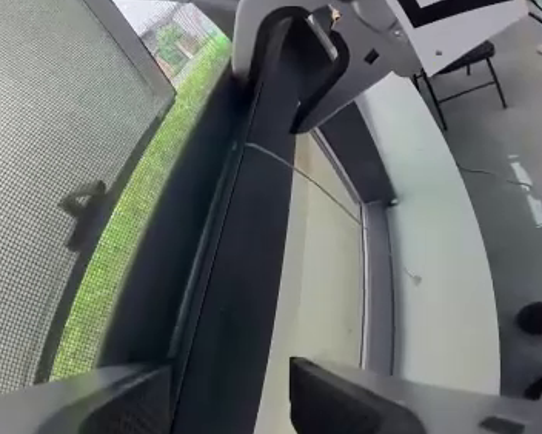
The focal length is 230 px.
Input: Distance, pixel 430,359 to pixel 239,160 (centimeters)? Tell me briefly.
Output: Measured point to point, pixel 430,359 and pixel 239,160 are 71.1 cm apart.
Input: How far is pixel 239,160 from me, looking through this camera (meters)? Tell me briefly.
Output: From where the picture was taken, pixel 239,160 is about 0.134 m away.
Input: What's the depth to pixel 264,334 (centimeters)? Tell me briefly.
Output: In camera coordinates, pixel 264,334 has a depth of 12.4 cm.
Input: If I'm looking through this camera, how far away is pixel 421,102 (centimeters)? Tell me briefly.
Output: From the lens, pixel 421,102 is about 100.8 cm away.
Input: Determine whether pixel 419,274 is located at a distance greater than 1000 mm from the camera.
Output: No.
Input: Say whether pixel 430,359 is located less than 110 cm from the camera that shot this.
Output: Yes.
